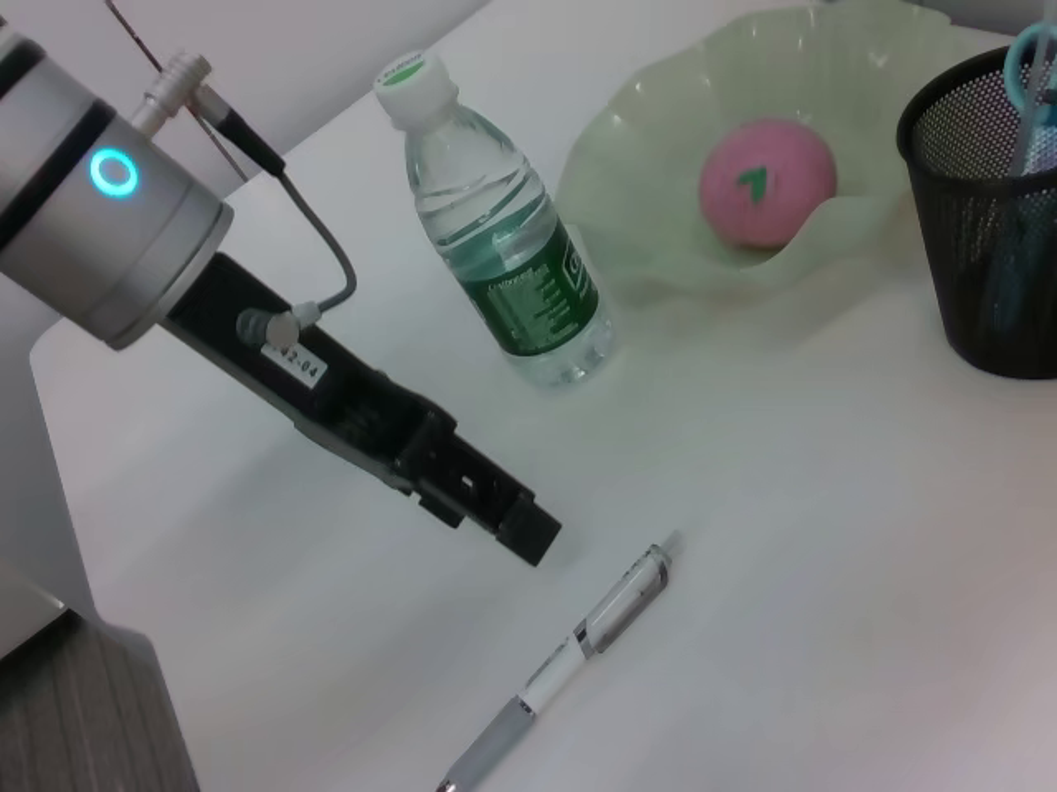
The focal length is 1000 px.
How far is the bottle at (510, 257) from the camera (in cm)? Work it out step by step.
True size ≈ 18.1 cm
Endpoints: (405, 56), (575, 381)
Apparent size = √((575 - 405)² + (381 - 56)²) = 367 px
Distance from the camera = focal length × true size / apparent size = 1000 × 18.1 / 367 = 49.3 cm
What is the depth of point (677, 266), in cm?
47.7
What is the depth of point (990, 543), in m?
0.368
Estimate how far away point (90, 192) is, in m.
0.296
